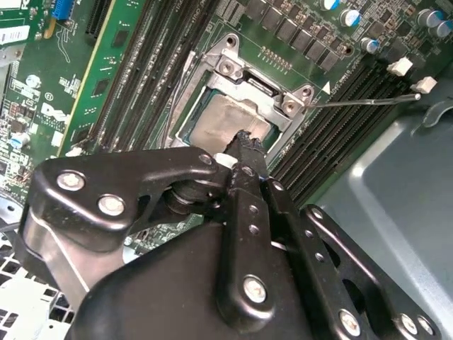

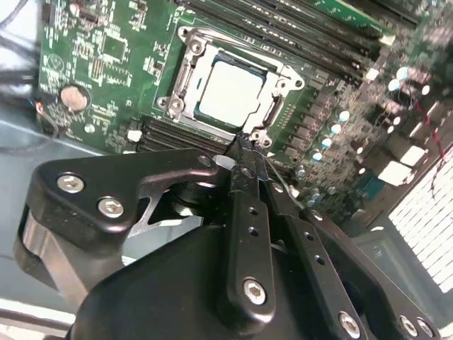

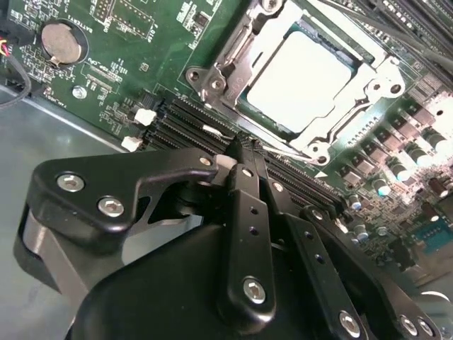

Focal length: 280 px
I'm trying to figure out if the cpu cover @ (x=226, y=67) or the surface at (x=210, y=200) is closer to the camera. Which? The surface at (x=210, y=200).
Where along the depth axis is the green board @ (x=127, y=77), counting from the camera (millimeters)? 157 mm.
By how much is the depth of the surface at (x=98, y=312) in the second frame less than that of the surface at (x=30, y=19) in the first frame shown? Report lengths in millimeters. 78 mm.
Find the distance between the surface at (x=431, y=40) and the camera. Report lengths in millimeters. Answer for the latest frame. 135 mm.
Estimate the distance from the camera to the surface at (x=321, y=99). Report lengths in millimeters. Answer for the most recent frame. 150 mm.
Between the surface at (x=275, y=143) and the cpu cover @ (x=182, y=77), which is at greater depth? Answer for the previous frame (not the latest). The surface at (x=275, y=143).
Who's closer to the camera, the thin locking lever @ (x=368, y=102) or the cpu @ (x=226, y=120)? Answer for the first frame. The thin locking lever.
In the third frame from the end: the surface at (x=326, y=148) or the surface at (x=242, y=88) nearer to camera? The surface at (x=242, y=88).
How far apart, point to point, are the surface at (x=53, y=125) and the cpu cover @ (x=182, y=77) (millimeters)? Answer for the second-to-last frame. 112 mm.
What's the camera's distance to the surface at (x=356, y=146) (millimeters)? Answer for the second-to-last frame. 238 mm.
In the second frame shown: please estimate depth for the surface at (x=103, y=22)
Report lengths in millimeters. 197 mm.
